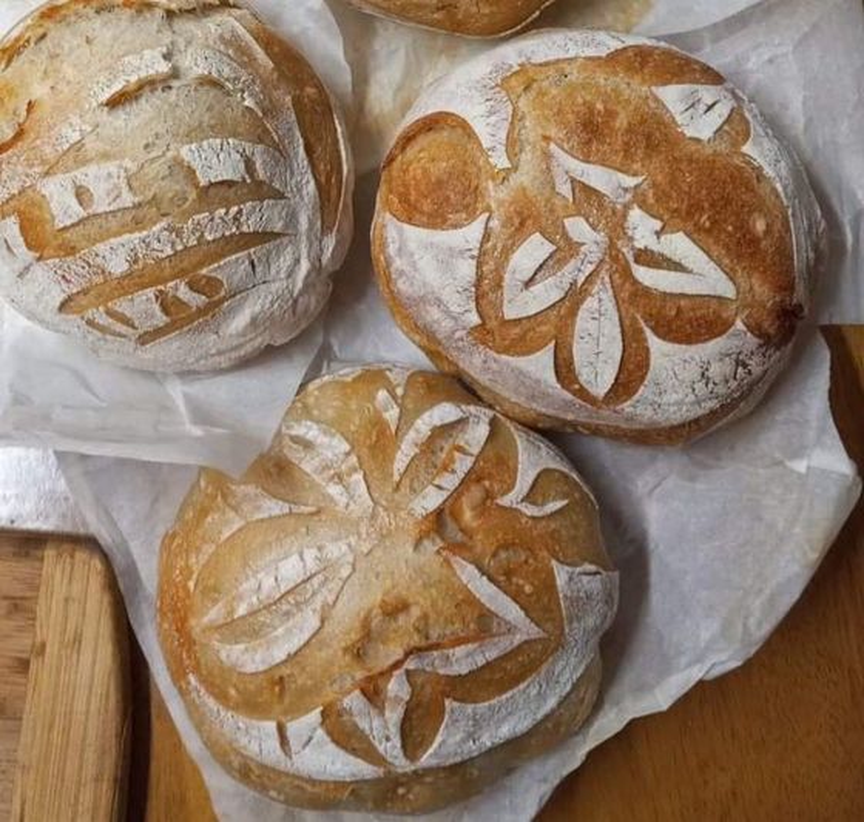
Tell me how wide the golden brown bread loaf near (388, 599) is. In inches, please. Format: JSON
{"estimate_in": 8}
